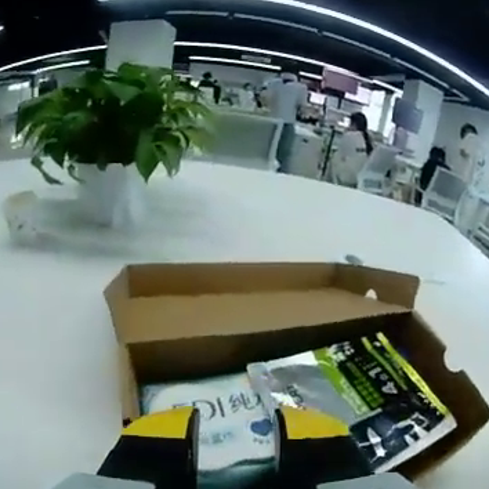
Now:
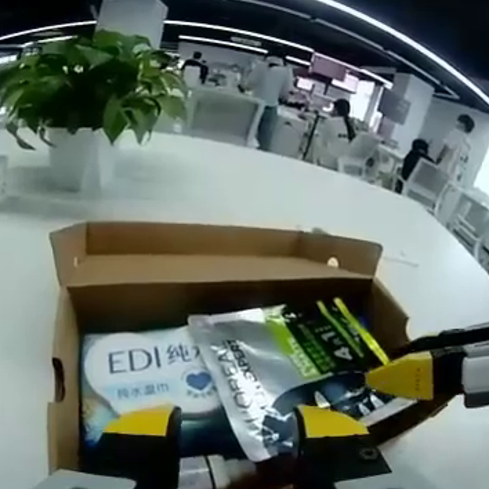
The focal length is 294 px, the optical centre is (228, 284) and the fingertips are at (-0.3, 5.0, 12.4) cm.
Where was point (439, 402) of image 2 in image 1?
[474, 427]
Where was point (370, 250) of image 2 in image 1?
[408, 283]
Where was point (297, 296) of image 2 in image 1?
[343, 334]
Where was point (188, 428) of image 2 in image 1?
[255, 471]
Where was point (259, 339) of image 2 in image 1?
[314, 382]
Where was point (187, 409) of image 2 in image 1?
[253, 453]
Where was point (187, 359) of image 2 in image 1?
[249, 407]
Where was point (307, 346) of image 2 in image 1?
[356, 384]
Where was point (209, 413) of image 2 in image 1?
[272, 456]
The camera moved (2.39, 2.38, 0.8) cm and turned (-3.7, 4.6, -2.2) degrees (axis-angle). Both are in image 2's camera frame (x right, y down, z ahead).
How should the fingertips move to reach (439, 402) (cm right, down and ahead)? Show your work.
In image 1: (474, 427)
Lens distortion: too large to triangulate
Depth by eye: about 17.7 cm
Right of the camera: about 17.1 cm
Down from the camera: about 9.5 cm
Offset = (right, down, depth) - fingertips = (17.1, 9.5, 17.7) - (-0.3, 5.0, 12.4) = (17.4, 4.5, 5.3) cm
Between the fingers? no
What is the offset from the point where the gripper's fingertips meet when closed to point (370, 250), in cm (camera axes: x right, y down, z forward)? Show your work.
In image 1: (408, 283)
Lens distortion: too large to triangulate
Depth by eye: about 29.7 cm
Right of the camera: about 15.8 cm
Down from the camera: about -3.8 cm
Offset = (right, down, depth) - fingertips = (15.8, -3.8, 29.7) - (-0.3, 5.0, 12.4) = (16.1, -8.8, 17.3) cm
Between the fingers? no
